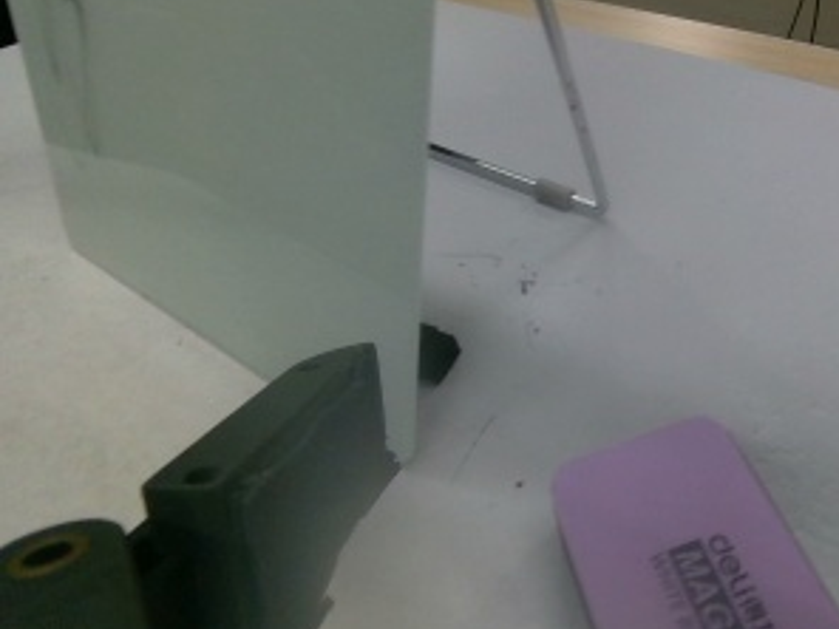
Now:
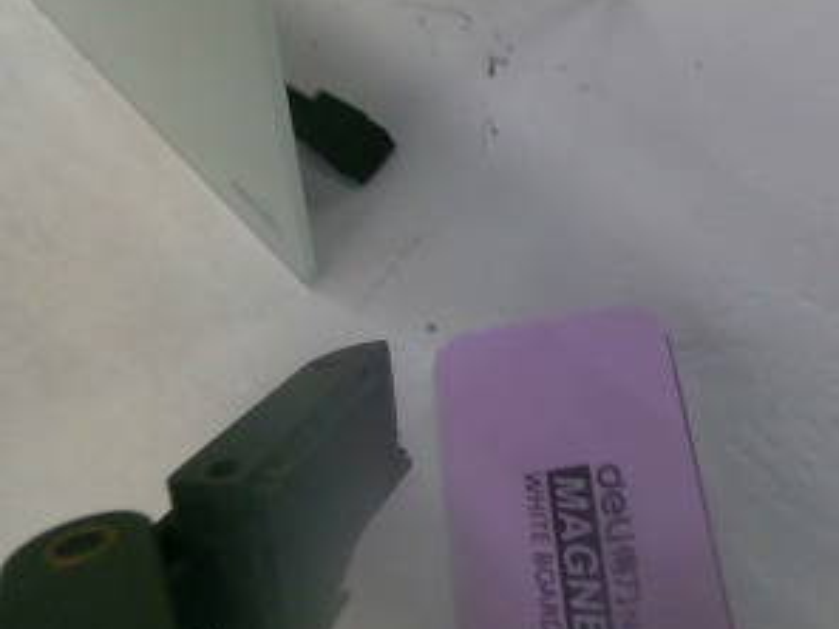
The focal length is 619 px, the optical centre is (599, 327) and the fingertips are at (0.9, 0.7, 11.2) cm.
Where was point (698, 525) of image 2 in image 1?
[803, 568]
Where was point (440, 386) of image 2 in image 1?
[560, 501]
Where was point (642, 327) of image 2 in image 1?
[708, 432]
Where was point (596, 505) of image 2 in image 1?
[716, 569]
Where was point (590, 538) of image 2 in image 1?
[719, 597]
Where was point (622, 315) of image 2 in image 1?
[691, 424]
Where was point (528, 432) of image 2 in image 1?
[643, 523]
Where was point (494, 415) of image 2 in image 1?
[611, 515]
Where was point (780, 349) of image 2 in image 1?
[809, 449]
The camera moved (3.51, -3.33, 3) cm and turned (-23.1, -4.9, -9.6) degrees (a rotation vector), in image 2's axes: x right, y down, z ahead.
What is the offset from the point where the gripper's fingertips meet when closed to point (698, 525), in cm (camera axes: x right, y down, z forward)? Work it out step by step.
Match in image 1: (803, 568)
Lens distortion: small
With the camera's turn undone = (803, 568) rotated by (23.1, 4.9, 9.6) degrees = (824, 344)
Disparity in y = 344 − 525 = -181 px
Pixels from centre = 344 − 327 = 17 px
Depth = (focal length × move down − pixels from centre × move ahead) ÷ disparity = (619 × (-3.33) − 17 × 3) ÷ (-181) = (-2061.27 − 51) ÷ (-181) = -2112.27 ÷ (-181) = 11.7 cm
Right of the camera = (x − centre x) × depth ÷ focal length = (698 − 599) × 11.7 ÷ 619 = 1.9 cm
Down from the camera = (y − centre y) × depth ÷ focal length = (525 − 327) × 11.7 ÷ 619 = 3.7 cm
From the fingertips = (right, down, depth) − fingertips = (1.9, 3.7, 11.7) − (0.9, 0.7, 11.2) = (1.0, 3.0, 0.5) cm
Is that point where the fingertips would close? no
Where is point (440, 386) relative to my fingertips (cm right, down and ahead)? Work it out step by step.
Match in image 1: (560, 501)
Lens distortion: small
With the camera's turn undone = (560, 501) rotated by (23.1, 4.9, 9.6) degrees = (607, 243)
Disparity in x = 607 − 440 = 167 px
Pixels from centre = 607 − 599 = 8 px
Depth = (focal length × move right − pixels from centre × move ahead) ÷ disparity = (619 × 3.51 − 8 × 3) ÷ 167 = (2172.69 − 24) ÷ 167 = 2148.69 ÷ 167 = 12.9 cm
Right of the camera = (x − centre x) × depth ÷ focal length = (440 − 599) × 12.9 ÷ 619 = -3.3 cm
Down from the camera = (y − centre y) × depth ÷ focal length = (386 − 327) × 12.9 ÷ 619 = 1.2 cm
From the fingertips = (right, down, depth) − fingertips = (-3.3, 1.2, 12.9) − (0.9, 0.7, 11.2) = (-4.2, 0.5, 1.7) cm
Is that point where the fingertips would close? maybe
